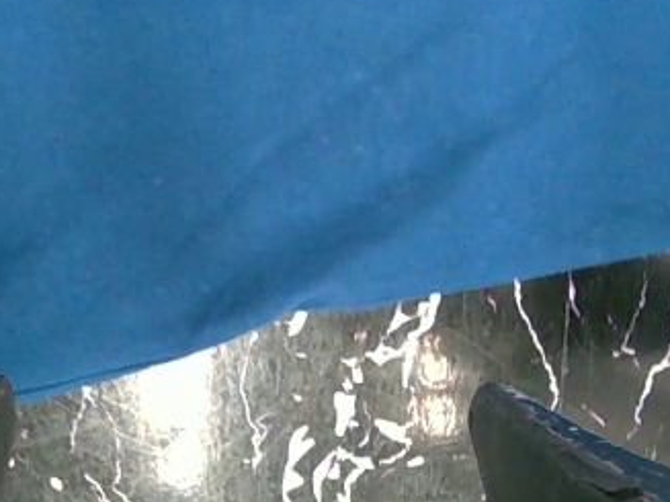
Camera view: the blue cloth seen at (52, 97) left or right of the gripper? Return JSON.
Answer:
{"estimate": "left"}
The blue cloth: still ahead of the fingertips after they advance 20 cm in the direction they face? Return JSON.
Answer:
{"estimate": false}
